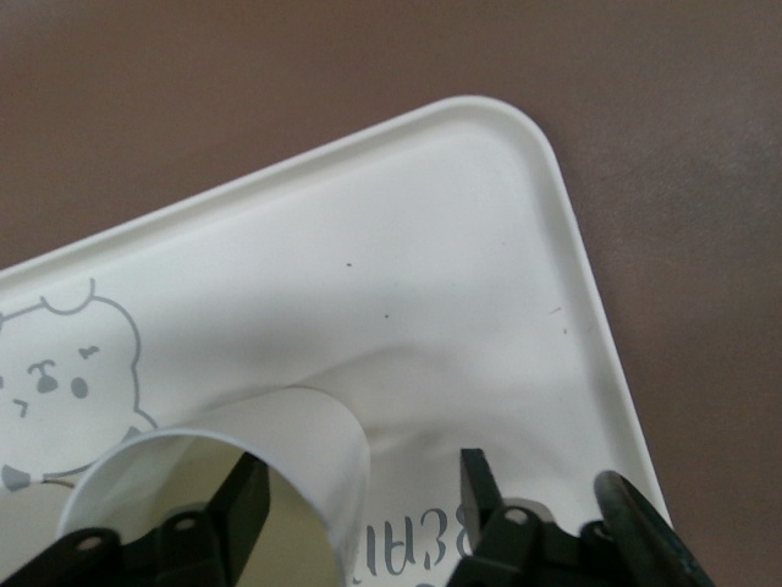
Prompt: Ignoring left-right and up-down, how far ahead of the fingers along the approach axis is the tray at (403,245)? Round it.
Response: ~3 cm

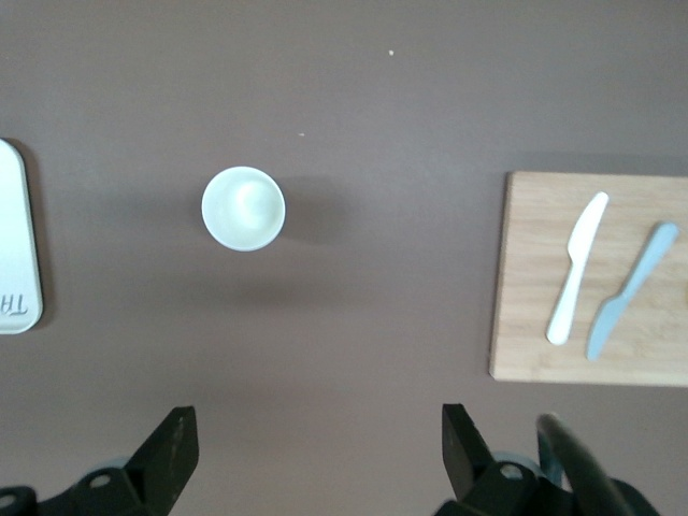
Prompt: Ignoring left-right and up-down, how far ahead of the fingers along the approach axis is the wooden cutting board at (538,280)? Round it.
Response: ~30 cm

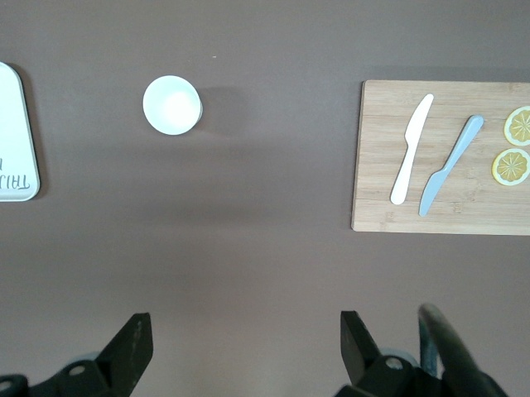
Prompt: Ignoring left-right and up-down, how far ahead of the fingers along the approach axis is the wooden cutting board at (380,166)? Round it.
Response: ~35 cm

